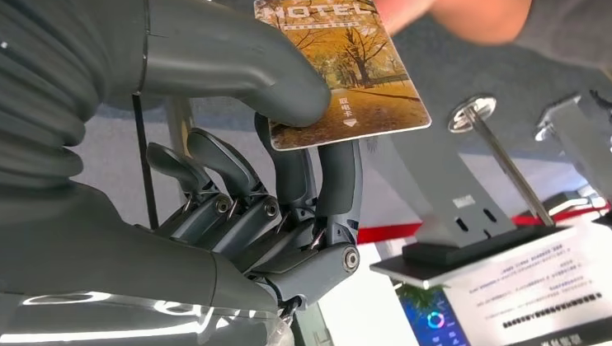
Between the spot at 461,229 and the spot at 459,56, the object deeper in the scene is the spot at 459,56.
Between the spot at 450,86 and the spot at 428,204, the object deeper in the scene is the spot at 450,86.
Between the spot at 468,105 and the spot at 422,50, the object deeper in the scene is the spot at 468,105.
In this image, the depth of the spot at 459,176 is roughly 1.02 m.
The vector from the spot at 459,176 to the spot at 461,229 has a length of 0.17 m.
